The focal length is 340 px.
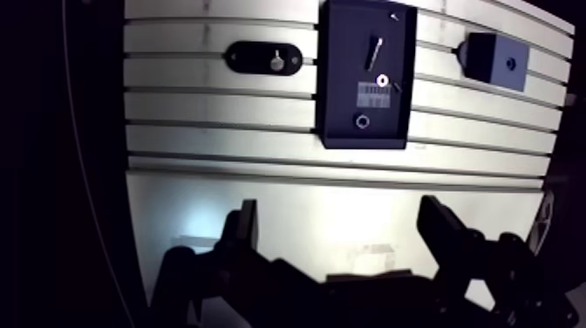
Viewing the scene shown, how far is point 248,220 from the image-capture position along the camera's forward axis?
0.466 ft

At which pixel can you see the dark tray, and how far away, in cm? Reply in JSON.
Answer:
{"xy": [338, 53], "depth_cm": 43.7}

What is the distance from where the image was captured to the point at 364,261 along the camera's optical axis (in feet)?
1.84

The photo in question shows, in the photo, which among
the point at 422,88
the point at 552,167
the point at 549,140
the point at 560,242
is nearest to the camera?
the point at 422,88

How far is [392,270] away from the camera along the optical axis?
0.58 meters

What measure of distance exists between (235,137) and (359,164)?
0.19 meters

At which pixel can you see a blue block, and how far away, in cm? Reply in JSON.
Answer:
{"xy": [488, 58], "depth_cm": 39.4}

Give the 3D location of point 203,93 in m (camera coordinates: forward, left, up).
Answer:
(0.456, 0.108, 0.104)

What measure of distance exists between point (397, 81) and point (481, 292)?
53.6 cm

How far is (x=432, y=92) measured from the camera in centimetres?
47.0

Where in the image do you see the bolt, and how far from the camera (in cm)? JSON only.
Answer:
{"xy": [375, 54], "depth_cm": 43.1}

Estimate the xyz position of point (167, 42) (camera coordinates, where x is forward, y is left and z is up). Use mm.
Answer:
(424, 156, 174)

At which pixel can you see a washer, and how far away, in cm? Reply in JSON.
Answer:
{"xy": [383, 79], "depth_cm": 45.2}

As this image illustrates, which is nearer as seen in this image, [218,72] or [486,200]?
[218,72]

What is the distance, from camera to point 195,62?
437 mm

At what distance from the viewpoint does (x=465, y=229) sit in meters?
0.13

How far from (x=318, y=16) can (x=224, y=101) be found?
178 mm

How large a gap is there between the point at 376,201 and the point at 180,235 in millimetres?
324

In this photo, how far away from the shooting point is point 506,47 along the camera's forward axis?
376 millimetres

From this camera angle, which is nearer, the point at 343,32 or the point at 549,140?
the point at 343,32

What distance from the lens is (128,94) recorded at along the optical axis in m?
0.45
